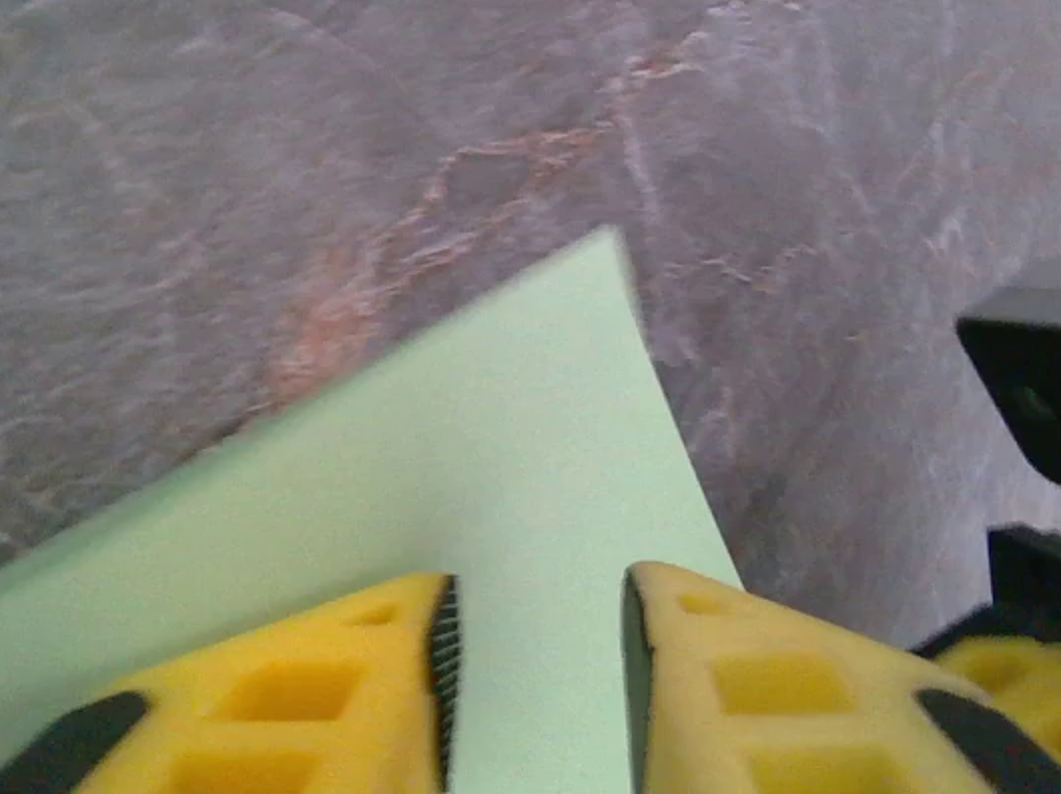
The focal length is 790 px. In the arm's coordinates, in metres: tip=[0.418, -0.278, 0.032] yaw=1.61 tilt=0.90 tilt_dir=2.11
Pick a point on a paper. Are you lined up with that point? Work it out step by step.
Paper: at (444, 494)
Spot straight below the gripper: (463, 575)
Gap right in the image ≈ -0.004 m
Gap up in the image ≈ 0.011 m
Image right, in the arm's axes = (cos(yaw), sin(yaw)) = (cos(1.61), sin(1.61)) = (-0.039, 0.999)
Image up, in the arm's axes = (-sin(yaw), cos(yaw)) = (-0.999, -0.039)
Move = gap right × image right + gap up × image up = -0.004 × (-0.039, 0.999) + 0.011 × (-0.999, -0.039) = (-0.011, -0.004) m
Goal = tip + move = (0.418, -0.278) + (-0.011, -0.004) = (0.407, -0.282) m
Distance to move = √((-0.011)² + (-0.004)²) = 0.012 m
Lined up (within 0.02 m)? 0.012 < 0.02, so yes
